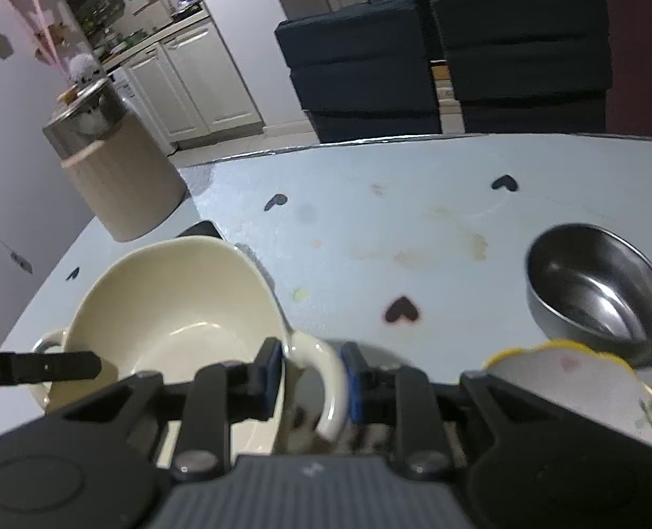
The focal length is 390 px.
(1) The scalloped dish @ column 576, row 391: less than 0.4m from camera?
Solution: yes
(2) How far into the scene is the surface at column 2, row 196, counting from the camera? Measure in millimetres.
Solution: That's 724mm.
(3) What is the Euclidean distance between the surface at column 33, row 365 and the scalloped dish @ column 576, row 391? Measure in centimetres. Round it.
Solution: Straight line: 31cm.
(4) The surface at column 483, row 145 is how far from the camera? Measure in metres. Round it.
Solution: Looks like 0.41m.
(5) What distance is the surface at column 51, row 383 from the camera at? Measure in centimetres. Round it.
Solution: 18cm or so.
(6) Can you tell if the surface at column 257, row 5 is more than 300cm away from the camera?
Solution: no
